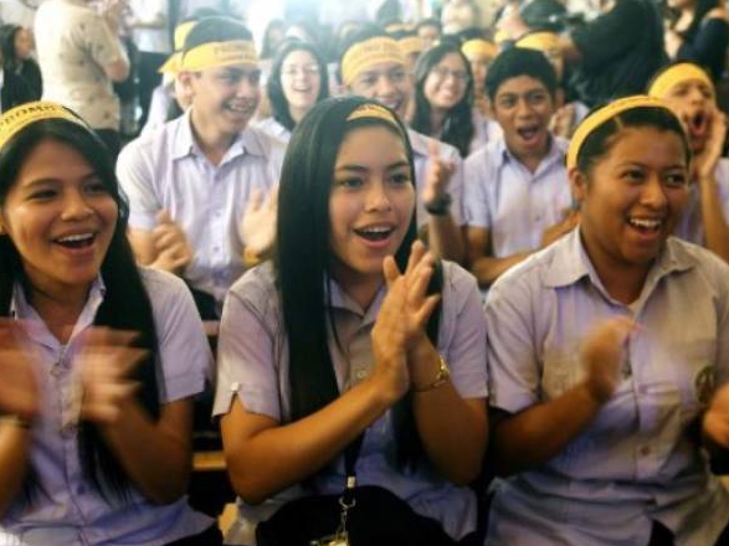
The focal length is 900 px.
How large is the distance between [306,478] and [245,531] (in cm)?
17

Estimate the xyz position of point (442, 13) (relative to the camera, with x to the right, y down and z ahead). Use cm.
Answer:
(68, -225, 782)

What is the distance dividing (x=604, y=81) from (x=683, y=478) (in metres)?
3.60

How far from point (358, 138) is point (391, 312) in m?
0.36

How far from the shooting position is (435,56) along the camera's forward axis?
4.05m

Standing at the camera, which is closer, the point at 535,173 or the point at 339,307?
the point at 339,307

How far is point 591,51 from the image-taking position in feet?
15.9

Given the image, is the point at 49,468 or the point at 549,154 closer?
the point at 49,468

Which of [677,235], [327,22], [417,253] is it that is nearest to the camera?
[417,253]

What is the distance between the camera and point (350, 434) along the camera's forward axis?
1.44 m

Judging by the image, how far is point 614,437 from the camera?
63.8 inches

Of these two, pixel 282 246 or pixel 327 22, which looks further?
pixel 327 22

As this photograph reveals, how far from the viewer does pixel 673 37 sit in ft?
15.8

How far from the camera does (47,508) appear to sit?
150 cm

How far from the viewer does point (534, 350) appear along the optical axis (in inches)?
65.0

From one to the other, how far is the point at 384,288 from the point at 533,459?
409mm

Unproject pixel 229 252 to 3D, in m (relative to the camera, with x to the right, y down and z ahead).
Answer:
(-0.42, -0.06, 2.81)

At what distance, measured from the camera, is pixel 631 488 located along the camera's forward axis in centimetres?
162

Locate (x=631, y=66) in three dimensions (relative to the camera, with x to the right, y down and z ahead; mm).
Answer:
(1404, -1087, 4758)

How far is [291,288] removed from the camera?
1.61 meters

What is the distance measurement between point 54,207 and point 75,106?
279 centimetres

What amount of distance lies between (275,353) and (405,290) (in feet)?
1.01

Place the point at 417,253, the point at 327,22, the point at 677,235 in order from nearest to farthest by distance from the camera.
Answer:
the point at 417,253 → the point at 677,235 → the point at 327,22
